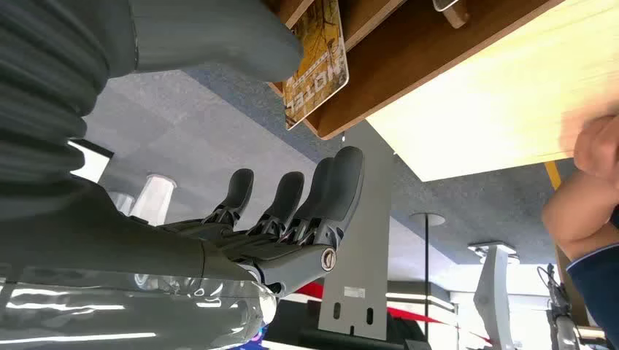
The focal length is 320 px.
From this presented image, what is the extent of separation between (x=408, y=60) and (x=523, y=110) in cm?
24.1

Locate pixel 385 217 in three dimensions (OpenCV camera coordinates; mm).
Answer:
(261, 130, 1060)

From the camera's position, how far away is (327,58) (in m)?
0.149

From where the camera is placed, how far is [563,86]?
0.282 m

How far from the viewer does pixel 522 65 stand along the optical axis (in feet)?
0.876

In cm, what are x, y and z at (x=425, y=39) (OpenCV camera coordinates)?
(5.1, -6.1, 13.6)

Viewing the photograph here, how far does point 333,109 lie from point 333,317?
0.812 metres

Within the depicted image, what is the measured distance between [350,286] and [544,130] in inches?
27.73

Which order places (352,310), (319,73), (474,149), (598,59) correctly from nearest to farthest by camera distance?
(319,73) → (598,59) → (474,149) → (352,310)

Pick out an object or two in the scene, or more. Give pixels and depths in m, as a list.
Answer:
- yellow printed card [317,65]: 0.155 m

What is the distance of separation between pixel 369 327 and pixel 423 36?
0.903 m

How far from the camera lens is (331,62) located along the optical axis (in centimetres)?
14.6

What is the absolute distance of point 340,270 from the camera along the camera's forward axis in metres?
0.929

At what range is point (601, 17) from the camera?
226mm

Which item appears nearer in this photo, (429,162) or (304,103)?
(304,103)

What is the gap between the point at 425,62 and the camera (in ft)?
0.437

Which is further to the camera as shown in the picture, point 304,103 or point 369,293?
point 369,293

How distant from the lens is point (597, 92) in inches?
11.22
